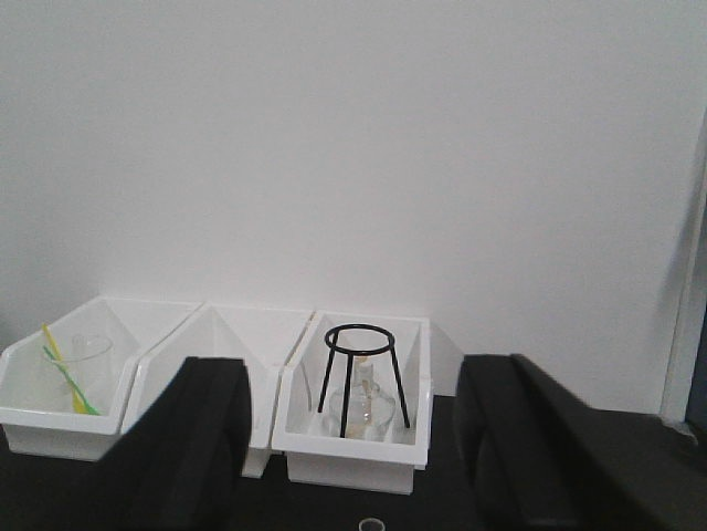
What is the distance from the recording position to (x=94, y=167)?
29.09 inches

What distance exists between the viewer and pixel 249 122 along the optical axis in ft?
2.291

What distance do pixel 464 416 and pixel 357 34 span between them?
62.2 cm

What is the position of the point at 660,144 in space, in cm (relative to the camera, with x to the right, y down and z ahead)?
(36.0, -12.1, 64.7)

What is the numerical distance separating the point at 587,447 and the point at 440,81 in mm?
627

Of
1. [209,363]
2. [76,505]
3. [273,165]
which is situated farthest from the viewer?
[273,165]

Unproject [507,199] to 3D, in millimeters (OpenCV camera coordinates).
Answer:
(193, -60, 683)

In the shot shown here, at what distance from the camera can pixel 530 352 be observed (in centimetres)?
73.1

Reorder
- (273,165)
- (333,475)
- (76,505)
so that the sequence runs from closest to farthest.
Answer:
(76,505)
(333,475)
(273,165)

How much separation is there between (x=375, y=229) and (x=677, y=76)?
390mm

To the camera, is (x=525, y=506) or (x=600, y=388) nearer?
(x=525, y=506)

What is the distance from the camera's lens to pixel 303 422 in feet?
2.062

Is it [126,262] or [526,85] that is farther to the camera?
[126,262]

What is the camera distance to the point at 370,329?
0.658 metres

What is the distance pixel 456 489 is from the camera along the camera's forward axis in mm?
572

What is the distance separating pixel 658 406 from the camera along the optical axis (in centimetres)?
72.2

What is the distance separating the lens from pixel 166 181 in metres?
0.731

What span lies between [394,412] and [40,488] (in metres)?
0.377

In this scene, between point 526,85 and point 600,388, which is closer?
point 526,85

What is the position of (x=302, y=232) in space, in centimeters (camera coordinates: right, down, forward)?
(-6.7, -2.0, 72.7)

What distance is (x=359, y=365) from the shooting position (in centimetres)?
60.9

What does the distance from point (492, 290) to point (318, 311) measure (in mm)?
233

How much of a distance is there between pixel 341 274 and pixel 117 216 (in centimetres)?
31.7
